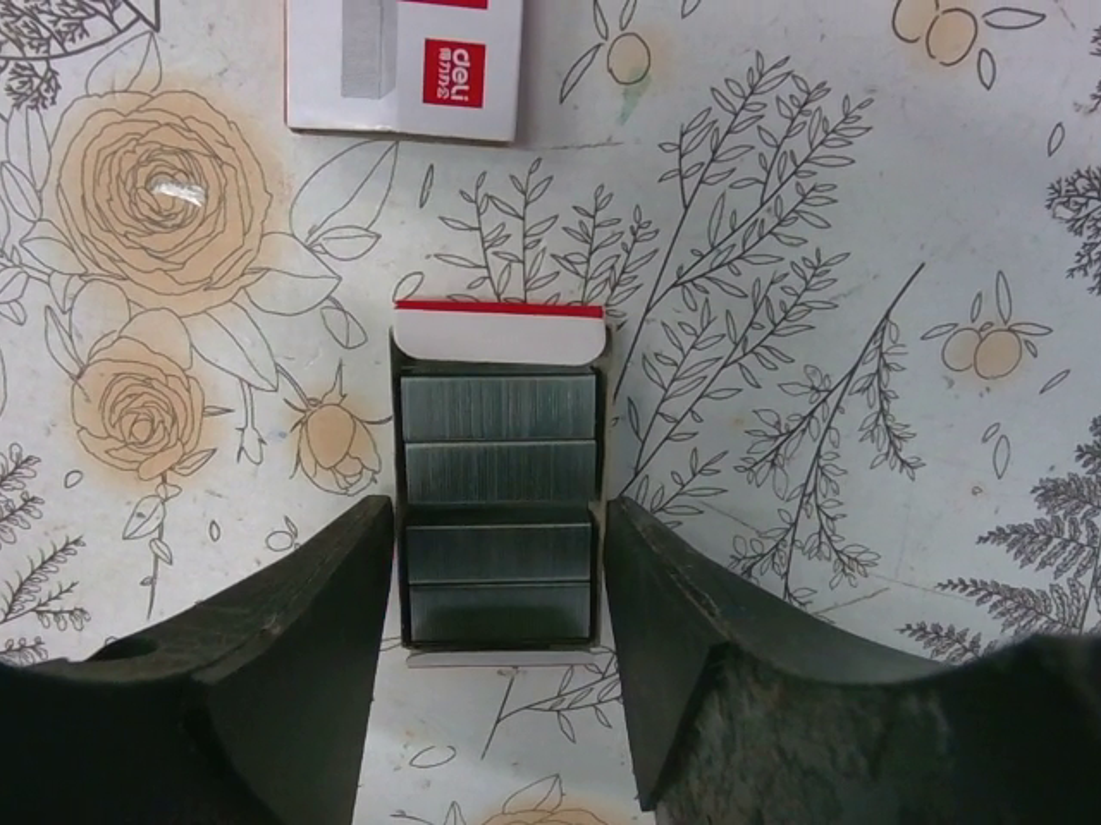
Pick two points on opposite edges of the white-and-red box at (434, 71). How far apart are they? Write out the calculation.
True size ~ 3.8 cm
Opposite edges: (286, 71), (518, 71)
Size in pixels = 518 - 286 = 232 px
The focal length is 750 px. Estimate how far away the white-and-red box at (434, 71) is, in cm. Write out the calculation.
Depth = focal length * true size / size in pixels = 750 * 3.8 / 232 = 12.3 cm
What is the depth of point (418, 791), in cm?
17.0
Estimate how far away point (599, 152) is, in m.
0.136
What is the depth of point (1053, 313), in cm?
14.6
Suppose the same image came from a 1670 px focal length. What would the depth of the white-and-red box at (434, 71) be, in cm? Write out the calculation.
Depth = focal length * true size / size in pixels = 1670 * 3.8 / 232 = 27.4 cm
